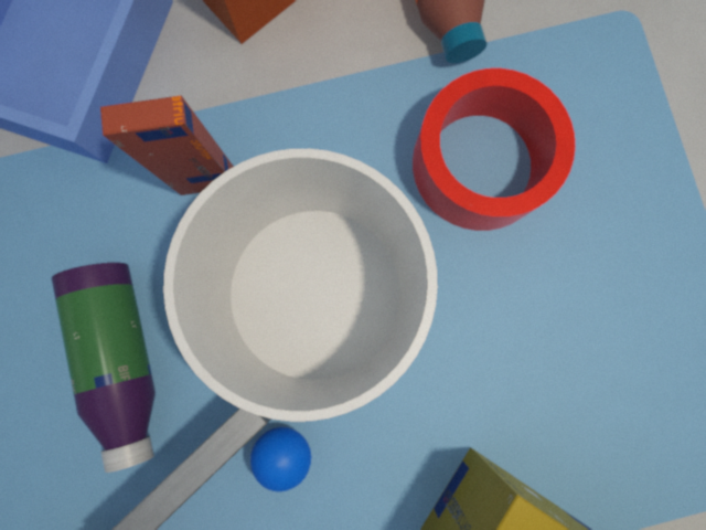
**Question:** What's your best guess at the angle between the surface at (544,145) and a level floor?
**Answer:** 90 degrees

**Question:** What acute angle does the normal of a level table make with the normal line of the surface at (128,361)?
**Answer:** 52 degrees

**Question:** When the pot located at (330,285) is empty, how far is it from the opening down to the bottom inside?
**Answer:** 4 inches

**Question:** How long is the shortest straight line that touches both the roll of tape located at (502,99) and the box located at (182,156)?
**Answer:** 5 inches

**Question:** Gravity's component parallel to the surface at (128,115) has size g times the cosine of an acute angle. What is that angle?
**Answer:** 90 degrees

